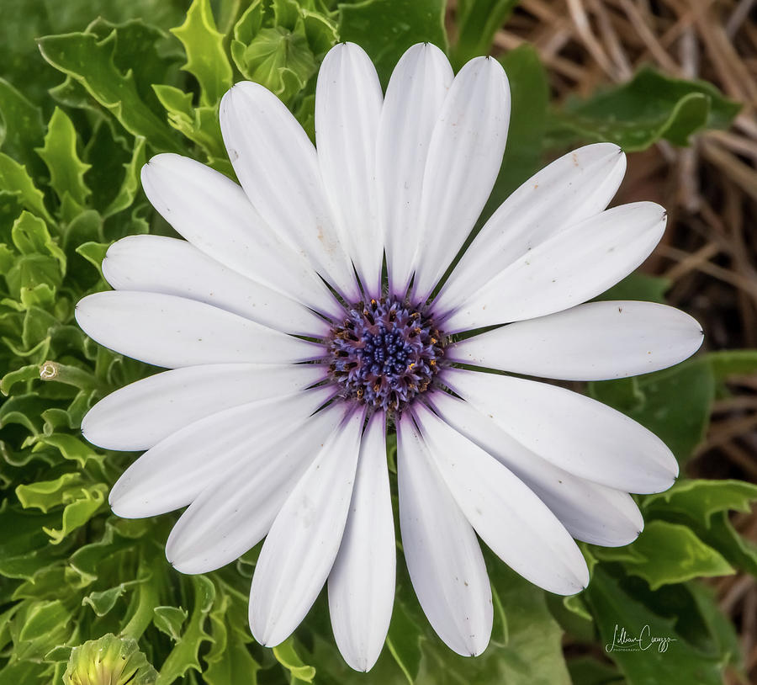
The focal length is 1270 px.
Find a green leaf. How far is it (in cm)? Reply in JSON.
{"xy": [648, 111], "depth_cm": 17.4}
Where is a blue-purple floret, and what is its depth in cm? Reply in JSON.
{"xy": [384, 353], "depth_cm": 13.7}
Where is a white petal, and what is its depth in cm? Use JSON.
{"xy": [364, 560], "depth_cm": 12.5}
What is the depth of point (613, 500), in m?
0.123
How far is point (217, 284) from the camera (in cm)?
12.7
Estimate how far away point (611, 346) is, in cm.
12.0
